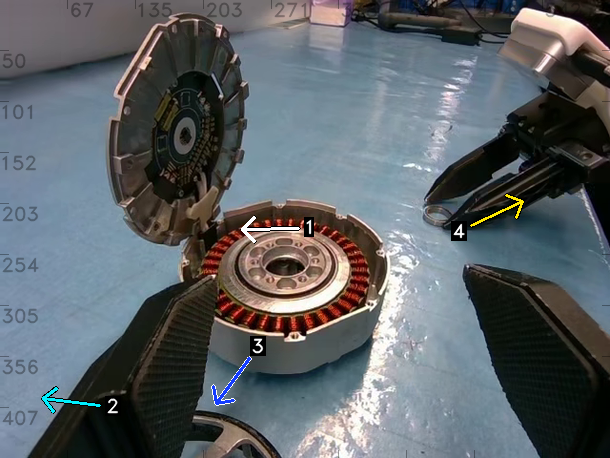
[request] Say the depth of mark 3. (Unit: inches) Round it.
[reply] About 6 inches.
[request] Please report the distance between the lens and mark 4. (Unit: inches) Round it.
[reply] 9 inches.
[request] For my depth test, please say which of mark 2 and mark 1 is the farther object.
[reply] Mark 1, by depth.
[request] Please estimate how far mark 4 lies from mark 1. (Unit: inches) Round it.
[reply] Somewhere around 7 inches.
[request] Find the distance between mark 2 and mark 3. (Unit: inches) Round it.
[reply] Just about 3 inches.
